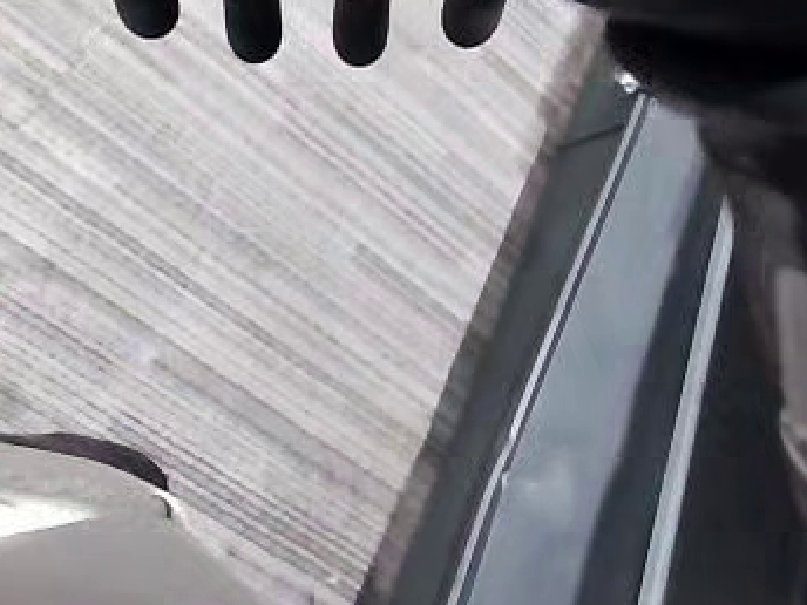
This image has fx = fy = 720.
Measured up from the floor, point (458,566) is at 5.1 inches.
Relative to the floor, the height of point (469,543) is 5.2 inches.
